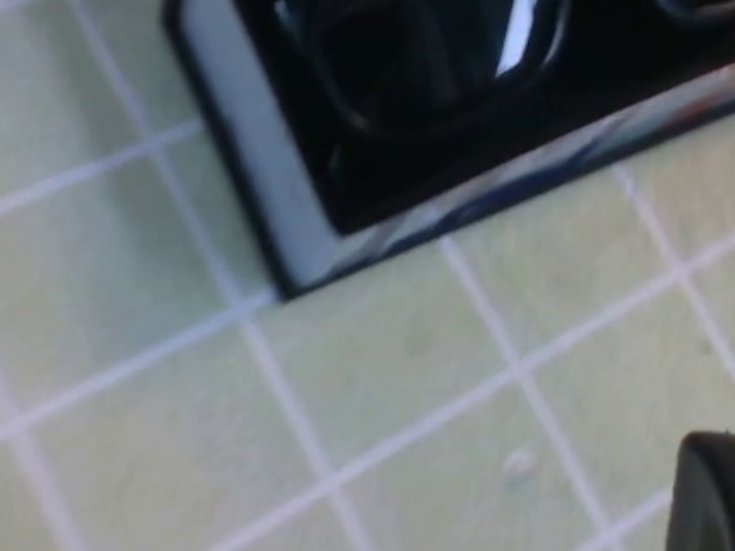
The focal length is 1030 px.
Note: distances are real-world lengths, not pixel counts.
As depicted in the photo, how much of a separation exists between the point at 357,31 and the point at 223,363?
2.78 inches

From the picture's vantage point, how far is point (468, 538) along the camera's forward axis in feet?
0.69

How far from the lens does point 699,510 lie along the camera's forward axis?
9.5cm

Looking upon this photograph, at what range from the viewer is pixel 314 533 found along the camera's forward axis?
0.20 m

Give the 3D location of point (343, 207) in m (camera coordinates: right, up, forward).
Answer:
(-0.004, 0.012, 0.186)

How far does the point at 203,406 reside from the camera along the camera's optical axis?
205mm

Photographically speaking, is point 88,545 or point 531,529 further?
point 531,529

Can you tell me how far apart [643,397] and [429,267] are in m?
0.06

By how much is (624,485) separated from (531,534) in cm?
2.4

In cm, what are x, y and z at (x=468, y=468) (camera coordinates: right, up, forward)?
(2.1, -4.0, 21.4)

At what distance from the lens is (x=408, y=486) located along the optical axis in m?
0.21

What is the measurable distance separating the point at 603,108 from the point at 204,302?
0.09m

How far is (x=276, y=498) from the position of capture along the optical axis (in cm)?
20.3

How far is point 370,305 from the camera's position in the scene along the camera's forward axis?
220 millimetres

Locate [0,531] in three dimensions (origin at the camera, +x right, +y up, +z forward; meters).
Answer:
(-0.067, -0.047, 0.190)

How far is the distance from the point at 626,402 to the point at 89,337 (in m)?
0.12

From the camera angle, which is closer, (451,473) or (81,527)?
(81,527)

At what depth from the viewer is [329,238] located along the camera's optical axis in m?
0.19

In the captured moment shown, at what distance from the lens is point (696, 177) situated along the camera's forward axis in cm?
24.8

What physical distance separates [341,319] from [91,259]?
52 mm
